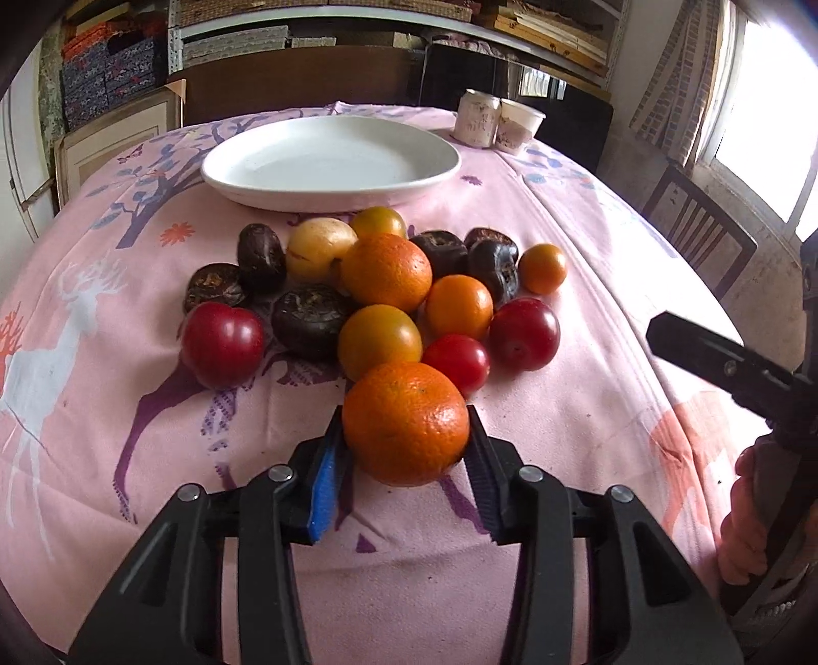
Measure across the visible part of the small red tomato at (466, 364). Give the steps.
Real span: about 2.9 cm
Edge pixels: (436, 340), (485, 380)
Span in the image = sqrt((485 - 436)^2 + (380 - 340)^2) = 63 px
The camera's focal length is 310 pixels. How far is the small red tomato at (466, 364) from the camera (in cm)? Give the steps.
Distance from the camera = focal length * real span / span in the image = 310 * 2.9 / 63 = 14.3 cm
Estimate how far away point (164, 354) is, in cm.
13.8
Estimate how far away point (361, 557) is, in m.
0.099
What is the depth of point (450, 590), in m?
0.093
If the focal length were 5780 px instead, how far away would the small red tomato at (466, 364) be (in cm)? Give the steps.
Distance from the camera = focal length * real span / span in the image = 5780 * 2.9 / 63 = 266.1 cm
